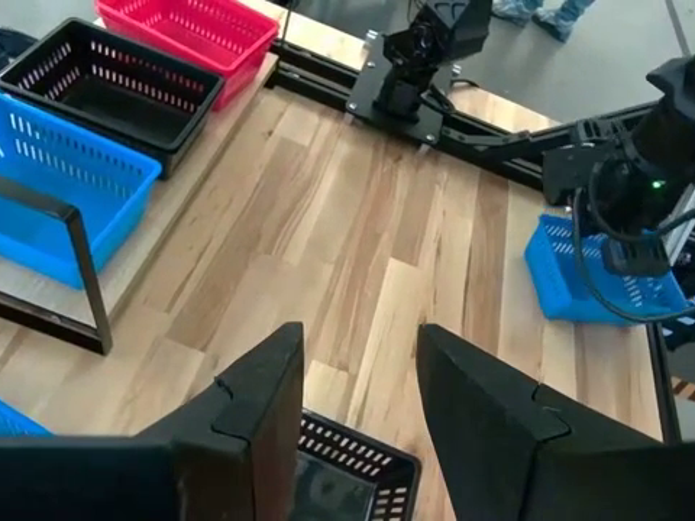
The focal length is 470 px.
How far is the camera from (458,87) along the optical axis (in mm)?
735

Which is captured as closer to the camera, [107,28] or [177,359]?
[177,359]

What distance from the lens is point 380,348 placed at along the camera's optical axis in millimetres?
454

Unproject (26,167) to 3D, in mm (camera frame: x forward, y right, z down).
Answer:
(390, -277, -81)

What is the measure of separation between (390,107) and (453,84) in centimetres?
16.6

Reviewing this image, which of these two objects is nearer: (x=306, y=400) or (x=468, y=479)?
(x=468, y=479)

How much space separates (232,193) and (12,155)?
203 millimetres

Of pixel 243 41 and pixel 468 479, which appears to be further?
pixel 243 41

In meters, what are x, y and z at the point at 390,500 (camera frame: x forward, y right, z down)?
(0.348, 0.032, 0.179)

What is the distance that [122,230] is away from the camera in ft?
1.163

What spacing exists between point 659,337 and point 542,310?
0.158 meters

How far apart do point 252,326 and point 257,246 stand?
0.295ft

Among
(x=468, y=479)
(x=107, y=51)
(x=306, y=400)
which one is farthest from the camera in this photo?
(x=107, y=51)

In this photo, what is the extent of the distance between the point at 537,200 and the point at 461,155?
121 mm

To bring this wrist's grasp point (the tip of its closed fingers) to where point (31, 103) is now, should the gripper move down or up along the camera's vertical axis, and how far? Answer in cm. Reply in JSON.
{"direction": "up", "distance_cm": 15.0}

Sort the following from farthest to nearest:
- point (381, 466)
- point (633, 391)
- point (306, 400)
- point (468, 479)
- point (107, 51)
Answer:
point (633, 391) > point (107, 51) > point (306, 400) > point (381, 466) > point (468, 479)

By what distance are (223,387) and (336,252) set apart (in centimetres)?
43.3

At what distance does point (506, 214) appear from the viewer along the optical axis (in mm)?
614

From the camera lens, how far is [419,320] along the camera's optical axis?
1.589ft

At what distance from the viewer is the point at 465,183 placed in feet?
2.056

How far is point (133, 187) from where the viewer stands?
386 millimetres

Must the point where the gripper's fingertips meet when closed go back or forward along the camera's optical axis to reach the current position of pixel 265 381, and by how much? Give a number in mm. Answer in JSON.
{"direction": "back", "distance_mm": 36}

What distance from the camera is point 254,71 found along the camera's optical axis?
0.523 metres

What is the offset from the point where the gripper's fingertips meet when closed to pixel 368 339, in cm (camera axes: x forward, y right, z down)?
(34.6, 1.5, 5.6)

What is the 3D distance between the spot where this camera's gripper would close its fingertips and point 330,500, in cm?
30.7

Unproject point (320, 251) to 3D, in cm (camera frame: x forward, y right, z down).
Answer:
(49.8, -2.9, -1.0)

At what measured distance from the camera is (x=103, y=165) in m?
0.378
